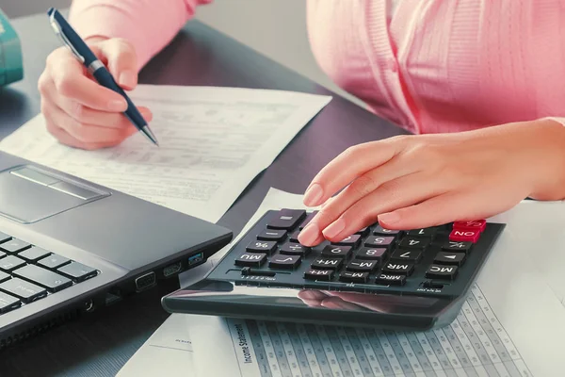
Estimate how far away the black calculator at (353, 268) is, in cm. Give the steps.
Edge pixels: (172, 292), (459, 311)
Physical span ≈ 13.2 cm
Span in the image = √((459 - 172)² + (311 - 292)²) = 288 px
Focal length ≈ 1250 px
Depth = focal length × physical span / span in the image = 1250 × 13.2 / 288 = 57.3 cm
